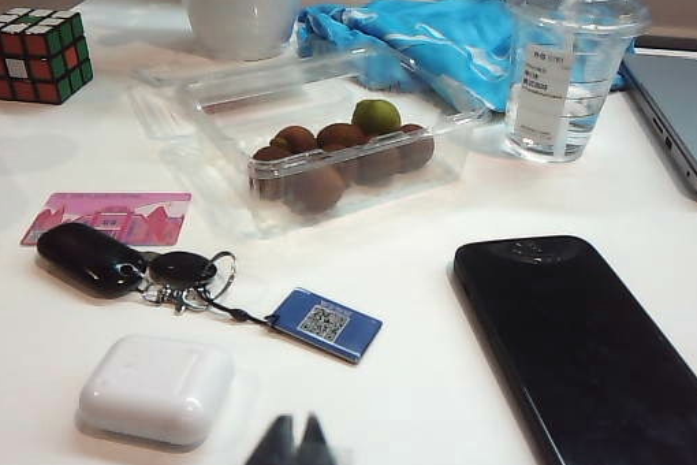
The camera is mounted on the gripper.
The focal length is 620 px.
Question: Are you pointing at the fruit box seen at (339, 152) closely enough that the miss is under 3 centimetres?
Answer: no

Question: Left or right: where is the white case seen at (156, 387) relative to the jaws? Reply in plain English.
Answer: I'd say left.

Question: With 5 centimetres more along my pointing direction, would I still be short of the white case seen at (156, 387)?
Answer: yes

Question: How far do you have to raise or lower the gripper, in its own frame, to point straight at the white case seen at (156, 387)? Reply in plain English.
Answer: Move the gripper 10 centimetres down.

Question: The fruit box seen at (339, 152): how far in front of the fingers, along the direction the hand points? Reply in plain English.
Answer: 24 centimetres ahead.

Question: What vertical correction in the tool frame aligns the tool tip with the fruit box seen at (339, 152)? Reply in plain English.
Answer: Move 7 centimetres down.

